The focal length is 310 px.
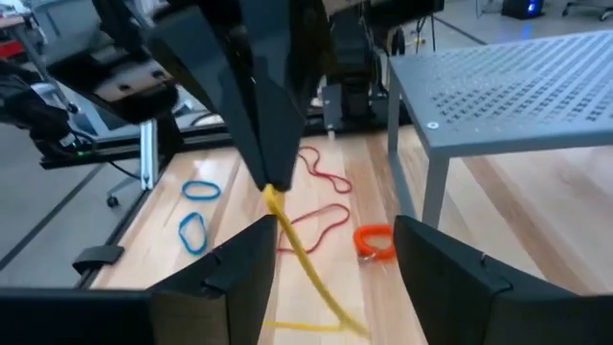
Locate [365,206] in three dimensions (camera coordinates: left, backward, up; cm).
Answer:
(-7.8, -41.3, -4.3)

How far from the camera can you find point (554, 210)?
1.180 feet

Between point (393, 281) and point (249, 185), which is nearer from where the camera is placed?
point (393, 281)

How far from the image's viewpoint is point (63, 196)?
6.988 ft

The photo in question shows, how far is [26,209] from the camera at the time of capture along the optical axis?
206.1cm

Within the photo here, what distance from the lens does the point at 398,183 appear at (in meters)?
0.44

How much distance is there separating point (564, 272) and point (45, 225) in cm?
244.8

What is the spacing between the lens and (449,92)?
0.984ft

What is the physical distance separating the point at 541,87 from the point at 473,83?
0.06 meters

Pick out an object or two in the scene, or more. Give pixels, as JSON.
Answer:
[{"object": "yellow rubber band", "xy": [302, 259]}]

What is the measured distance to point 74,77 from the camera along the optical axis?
0.473 feet

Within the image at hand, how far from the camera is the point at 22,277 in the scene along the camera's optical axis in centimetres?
156.2

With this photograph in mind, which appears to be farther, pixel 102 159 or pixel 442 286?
pixel 102 159

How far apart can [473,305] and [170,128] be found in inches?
23.98

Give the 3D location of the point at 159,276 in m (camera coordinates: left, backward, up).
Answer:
(0.175, -0.367, -0.121)

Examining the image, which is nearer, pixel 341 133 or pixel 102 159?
pixel 341 133

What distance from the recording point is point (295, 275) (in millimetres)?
341

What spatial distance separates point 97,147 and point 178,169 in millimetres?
230
